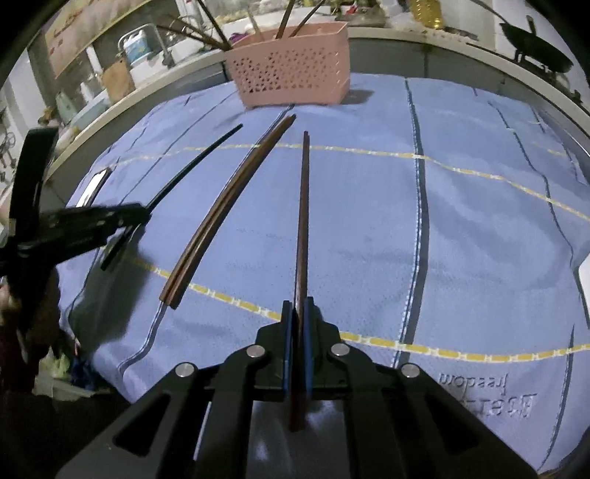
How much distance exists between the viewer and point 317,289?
13.2 cm

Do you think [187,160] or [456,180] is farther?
[187,160]

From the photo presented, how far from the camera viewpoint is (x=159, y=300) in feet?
0.49

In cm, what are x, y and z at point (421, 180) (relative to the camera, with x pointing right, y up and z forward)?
(10.0, 5.7, 15.6)

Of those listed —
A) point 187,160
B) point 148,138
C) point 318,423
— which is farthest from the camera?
point 148,138

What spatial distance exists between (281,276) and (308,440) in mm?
100

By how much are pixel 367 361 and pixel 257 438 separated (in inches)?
3.24

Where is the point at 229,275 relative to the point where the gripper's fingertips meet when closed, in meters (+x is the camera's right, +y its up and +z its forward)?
(-0.047, 0.021, 0.019)

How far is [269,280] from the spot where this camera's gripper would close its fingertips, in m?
0.03

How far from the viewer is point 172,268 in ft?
0.53

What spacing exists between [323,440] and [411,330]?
7.7 cm

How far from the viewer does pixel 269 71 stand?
22.7cm

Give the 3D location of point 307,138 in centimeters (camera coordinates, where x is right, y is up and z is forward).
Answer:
(1.0, 11.6, 21.2)

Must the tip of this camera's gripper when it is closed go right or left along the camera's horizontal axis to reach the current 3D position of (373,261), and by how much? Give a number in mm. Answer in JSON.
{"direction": "right", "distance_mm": 45}

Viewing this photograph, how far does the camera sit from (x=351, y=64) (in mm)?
573

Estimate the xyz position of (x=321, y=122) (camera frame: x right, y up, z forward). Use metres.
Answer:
(0.027, 0.148, 0.227)

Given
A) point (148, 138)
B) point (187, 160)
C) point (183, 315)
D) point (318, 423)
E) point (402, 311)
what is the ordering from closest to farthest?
point (318, 423)
point (402, 311)
point (183, 315)
point (187, 160)
point (148, 138)

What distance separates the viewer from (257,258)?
0.15 m

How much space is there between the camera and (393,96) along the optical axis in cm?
25.4

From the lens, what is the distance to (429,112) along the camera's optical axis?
0.706 feet

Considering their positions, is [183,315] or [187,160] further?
[187,160]

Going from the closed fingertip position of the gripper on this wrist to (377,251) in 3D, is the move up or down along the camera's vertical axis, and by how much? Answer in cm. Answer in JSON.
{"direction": "up", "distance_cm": 3.7}

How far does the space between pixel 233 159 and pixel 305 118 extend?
10.1 cm

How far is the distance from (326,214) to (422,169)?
0.316 ft

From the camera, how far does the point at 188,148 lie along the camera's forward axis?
25.6cm

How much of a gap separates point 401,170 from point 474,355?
5.88 inches

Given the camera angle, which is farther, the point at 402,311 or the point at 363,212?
the point at 363,212
